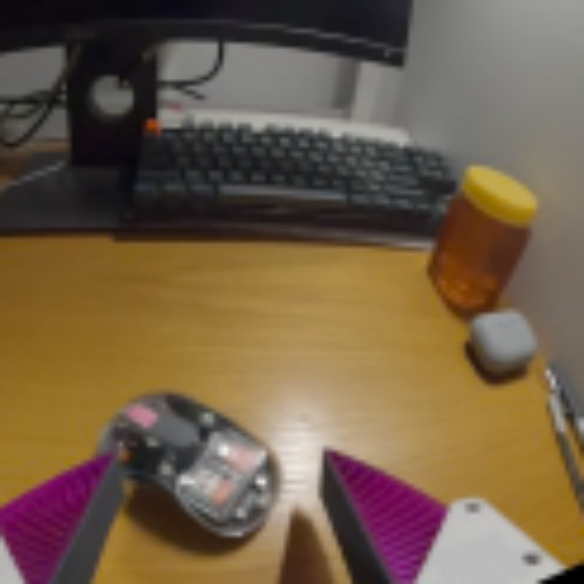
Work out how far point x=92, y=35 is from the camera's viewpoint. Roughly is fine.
Looks like 10 in.

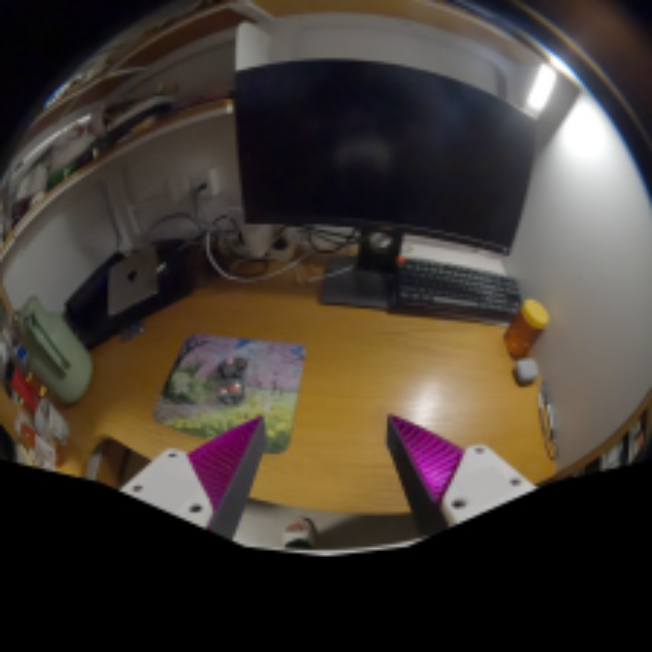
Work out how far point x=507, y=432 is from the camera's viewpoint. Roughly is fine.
Looks like 14 in.

